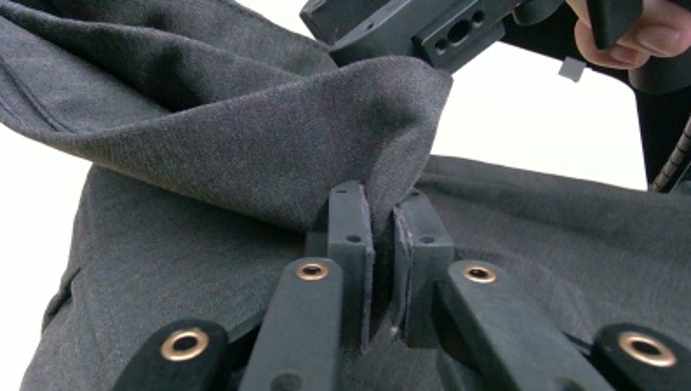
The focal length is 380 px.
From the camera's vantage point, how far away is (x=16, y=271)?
165 millimetres

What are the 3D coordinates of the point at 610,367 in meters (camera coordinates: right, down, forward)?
(0.037, 0.024, 0.052)

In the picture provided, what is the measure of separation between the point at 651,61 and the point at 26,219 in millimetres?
310

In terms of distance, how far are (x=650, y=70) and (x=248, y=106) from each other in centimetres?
19.2

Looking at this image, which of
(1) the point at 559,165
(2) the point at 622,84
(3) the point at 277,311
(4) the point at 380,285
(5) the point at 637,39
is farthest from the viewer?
(2) the point at 622,84

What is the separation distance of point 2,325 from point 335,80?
0.550 ft

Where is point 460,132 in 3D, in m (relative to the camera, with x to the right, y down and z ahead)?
(0.085, -0.046, 0.280)

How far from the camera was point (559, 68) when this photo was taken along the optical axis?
0.377m

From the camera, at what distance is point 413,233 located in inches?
3.16

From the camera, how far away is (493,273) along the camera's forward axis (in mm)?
70

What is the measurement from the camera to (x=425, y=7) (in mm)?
124

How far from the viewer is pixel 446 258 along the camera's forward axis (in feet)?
0.250

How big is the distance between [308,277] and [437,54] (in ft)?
0.311

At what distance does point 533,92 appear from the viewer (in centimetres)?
33.5

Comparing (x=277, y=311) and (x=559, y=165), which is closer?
(x=277, y=311)

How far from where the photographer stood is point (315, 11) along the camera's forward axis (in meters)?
0.133

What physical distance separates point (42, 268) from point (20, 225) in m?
0.032

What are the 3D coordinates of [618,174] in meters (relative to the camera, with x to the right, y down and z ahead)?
(0.195, -0.015, 0.269)

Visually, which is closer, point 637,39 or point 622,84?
point 637,39

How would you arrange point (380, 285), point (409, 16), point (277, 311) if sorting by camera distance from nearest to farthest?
1. point (277, 311)
2. point (380, 285)
3. point (409, 16)

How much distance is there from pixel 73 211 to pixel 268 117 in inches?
6.06

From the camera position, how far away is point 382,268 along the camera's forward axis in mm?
90

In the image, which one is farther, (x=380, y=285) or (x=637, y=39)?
(x=637, y=39)
